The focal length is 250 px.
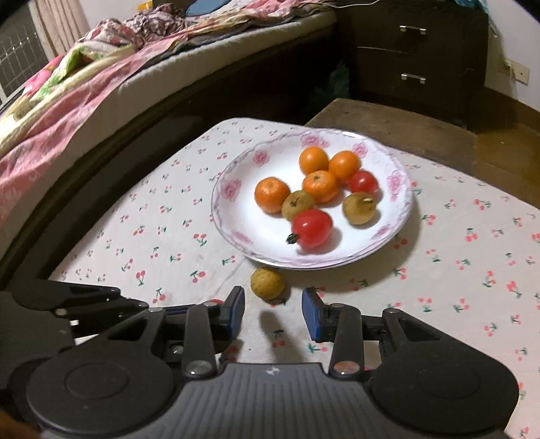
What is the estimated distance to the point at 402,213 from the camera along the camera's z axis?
0.177 m

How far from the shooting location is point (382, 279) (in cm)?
18.2

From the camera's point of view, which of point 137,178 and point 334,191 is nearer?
point 334,191

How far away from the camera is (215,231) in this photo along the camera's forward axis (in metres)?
0.249

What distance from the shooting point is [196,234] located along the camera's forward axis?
0.251 meters

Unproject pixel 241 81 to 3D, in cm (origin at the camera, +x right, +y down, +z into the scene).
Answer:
(-6.9, -33.5, 47.6)

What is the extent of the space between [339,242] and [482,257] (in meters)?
0.137

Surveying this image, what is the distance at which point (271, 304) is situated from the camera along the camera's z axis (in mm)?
190

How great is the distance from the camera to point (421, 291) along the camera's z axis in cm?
16.7

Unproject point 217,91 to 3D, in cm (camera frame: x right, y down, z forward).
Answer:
(-10.9, -28.7, 43.8)

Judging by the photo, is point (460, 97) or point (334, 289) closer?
point (334, 289)

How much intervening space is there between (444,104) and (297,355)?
0.994 metres

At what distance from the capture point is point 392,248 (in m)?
0.197

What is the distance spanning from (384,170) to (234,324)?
0.206 m

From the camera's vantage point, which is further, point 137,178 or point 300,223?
point 137,178

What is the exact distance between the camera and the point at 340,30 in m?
0.691

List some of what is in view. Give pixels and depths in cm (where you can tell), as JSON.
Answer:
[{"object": "white wall", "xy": [513, 37]}, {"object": "bed", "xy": [111, 78], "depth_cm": 27.8}, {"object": "dark drawer chest", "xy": [412, 57], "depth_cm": 62.3}, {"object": "socket", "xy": [515, 69]}]

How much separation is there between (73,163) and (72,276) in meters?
0.162
